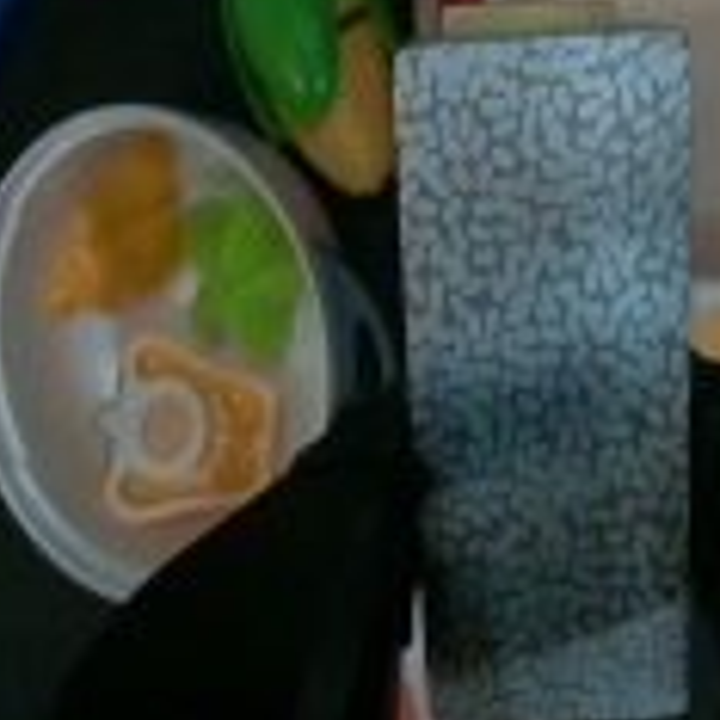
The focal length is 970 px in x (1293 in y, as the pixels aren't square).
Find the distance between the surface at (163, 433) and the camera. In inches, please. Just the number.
13.4
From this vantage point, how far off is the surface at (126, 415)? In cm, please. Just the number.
34.2
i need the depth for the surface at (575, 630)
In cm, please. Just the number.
12.0
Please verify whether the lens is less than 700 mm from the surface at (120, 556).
Yes
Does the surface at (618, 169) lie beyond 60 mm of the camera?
Yes
